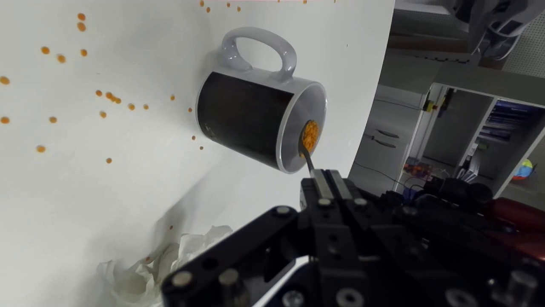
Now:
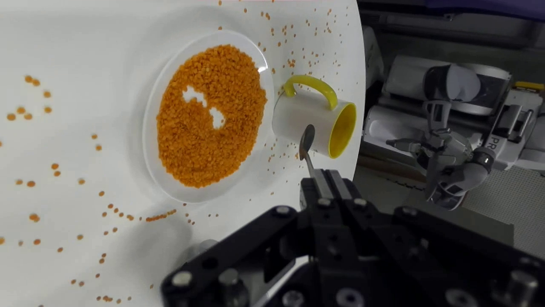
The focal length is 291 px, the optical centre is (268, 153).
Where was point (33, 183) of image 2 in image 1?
out of view
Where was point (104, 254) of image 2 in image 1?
[81, 14]
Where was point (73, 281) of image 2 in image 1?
[45, 50]
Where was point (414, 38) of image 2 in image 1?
out of view
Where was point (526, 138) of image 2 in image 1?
out of view
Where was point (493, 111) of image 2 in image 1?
out of view
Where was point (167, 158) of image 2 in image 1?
out of view
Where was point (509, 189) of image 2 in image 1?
out of view
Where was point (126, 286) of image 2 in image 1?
[136, 87]
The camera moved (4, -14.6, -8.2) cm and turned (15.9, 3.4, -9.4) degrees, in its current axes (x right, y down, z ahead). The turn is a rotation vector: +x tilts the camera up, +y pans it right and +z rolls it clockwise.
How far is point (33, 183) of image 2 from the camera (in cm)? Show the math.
Match in image 1: out of view, so can't triangulate
Estimated depth ≈ 20.7 cm
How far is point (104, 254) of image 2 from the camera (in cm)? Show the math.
Match in image 1: (81, 14)
Lens distortion: small
Without the rotation = (81, 14) rotated by (-15.9, -3.4, 9.4) degrees = (94, 73)
Shift in y = 73 − 254 = -181 px
Pixels from centre = 73 − 153 = -80 px
Depth = (focal length × move down − pixels from centre × move ahead) ÷ shift = (291 × (-14.6) − (-80) × (-8.2)) ÷ (-181) = (-4248.6 − 656) ÷ (-181) = -4904.6 ÷ (-181) = 27.1 cm
